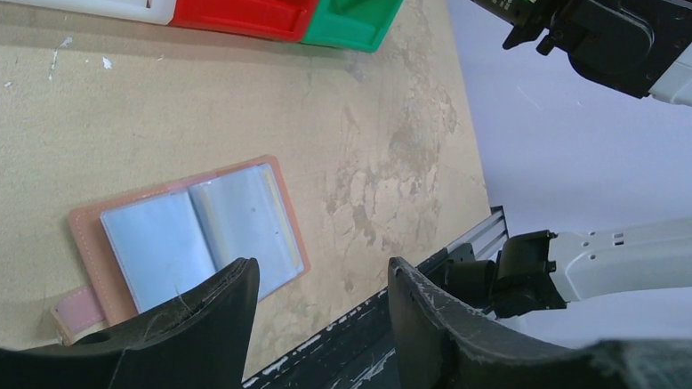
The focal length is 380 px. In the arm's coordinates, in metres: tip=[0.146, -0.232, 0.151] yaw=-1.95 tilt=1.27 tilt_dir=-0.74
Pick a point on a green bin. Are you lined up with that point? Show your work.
Green bin: at (358, 6)
Spot straight below the gripper: (164, 281)
Offset right in the image ≈ 0.127 m
Offset up in the image ≈ 0.260 m
Image right, in the arm's axes = (cos(yaw), sin(yaw)) = (cos(-1.95), sin(-1.95)) = (-0.370, -0.929)
Image up, in the arm's axes = (-sin(yaw), cos(yaw)) = (0.929, -0.370)
Move = offset right × image right + offset up × image up = 0.127 × (-0.370, -0.929) + 0.260 × (0.929, -0.370) = (0.195, -0.214) m
Goal = tip + move = (0.146, -0.232) + (0.195, -0.214) = (0.341, -0.446) m
Length of the move = √(0.195² + (-0.214)²) = 0.290 m
Lined up (within 0.02 m)? 0.290 ≥ 0.02, so no
